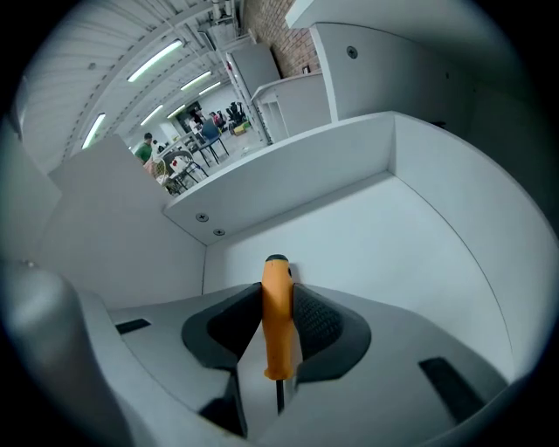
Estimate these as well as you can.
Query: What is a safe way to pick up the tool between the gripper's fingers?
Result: Grasp it firmly by its thick handle and keep the thin metal shaft pointed away from people.
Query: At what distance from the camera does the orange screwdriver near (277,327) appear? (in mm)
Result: The camera is 91 mm from the orange screwdriver near (277,327).
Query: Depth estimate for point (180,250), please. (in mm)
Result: About 131 mm from the camera.
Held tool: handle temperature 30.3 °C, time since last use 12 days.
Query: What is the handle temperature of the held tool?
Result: The handle temperature is 30.3 °C.
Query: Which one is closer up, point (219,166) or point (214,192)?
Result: Point (214,192), it seems.
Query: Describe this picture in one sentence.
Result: A gripper with black fingers holds an orange-handled tool over a white drawer or box-like compartment, with a bright room containing chairs and people in the background.
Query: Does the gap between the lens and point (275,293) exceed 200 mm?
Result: No.
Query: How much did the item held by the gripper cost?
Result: The photo doesn't show its price, so I can't tell.
